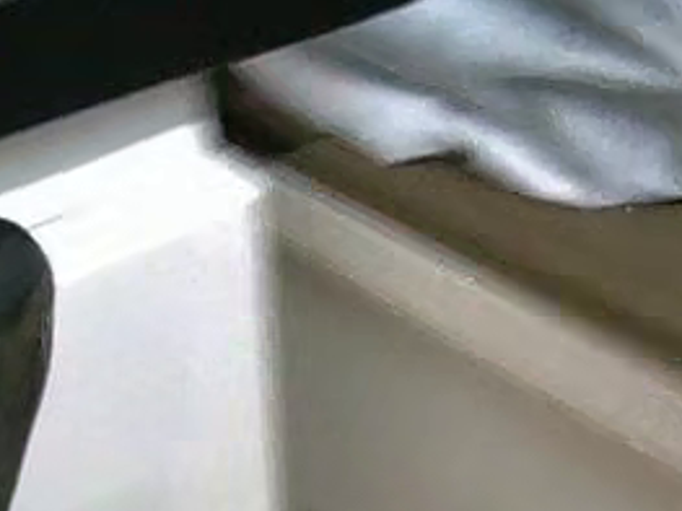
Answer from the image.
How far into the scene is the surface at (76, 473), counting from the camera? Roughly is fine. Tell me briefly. About 30 centimetres.
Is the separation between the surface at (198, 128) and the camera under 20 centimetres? no
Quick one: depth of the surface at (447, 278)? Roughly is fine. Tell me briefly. Roughly 29 centimetres.
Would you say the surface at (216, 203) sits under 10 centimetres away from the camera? no
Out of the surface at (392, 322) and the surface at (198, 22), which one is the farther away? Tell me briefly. The surface at (392, 322) is further.
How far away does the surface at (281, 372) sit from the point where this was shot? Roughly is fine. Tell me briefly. Maybe 36 centimetres.
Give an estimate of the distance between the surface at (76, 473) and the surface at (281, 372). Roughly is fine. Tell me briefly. Around 9 centimetres, point to point.
